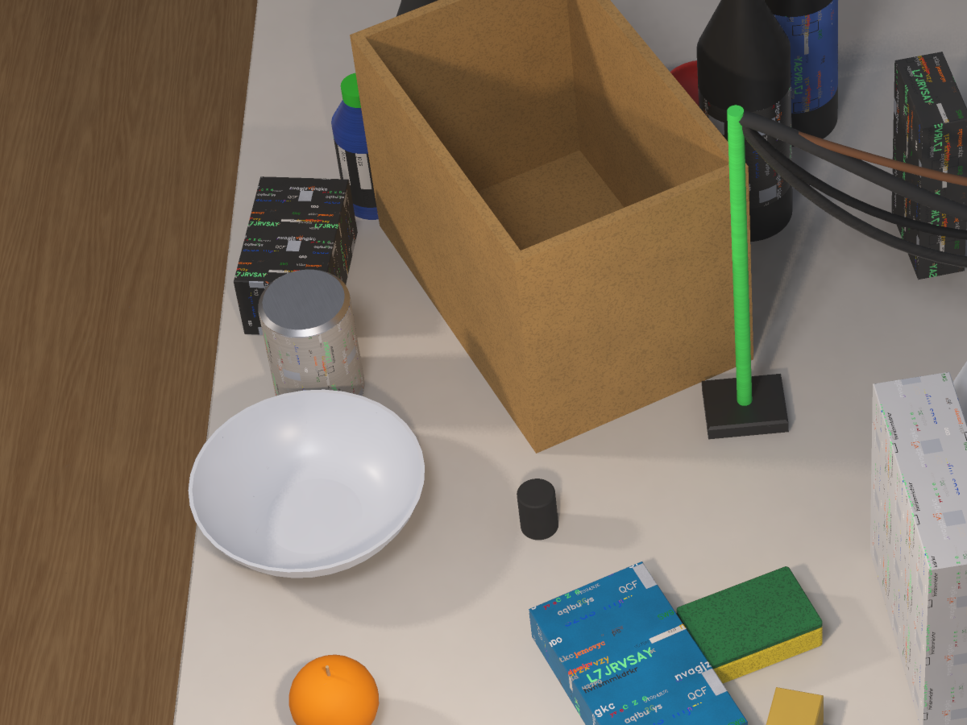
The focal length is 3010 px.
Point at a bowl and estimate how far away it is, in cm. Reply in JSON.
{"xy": [307, 482], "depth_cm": 240.9}
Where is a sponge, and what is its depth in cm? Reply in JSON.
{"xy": [753, 624], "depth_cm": 224.5}
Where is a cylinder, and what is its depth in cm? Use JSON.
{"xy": [537, 509], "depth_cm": 232.6}
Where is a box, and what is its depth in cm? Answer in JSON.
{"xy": [293, 237], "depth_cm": 251.1}
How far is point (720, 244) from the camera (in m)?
2.348
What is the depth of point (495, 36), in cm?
250.5
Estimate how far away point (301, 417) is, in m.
2.420
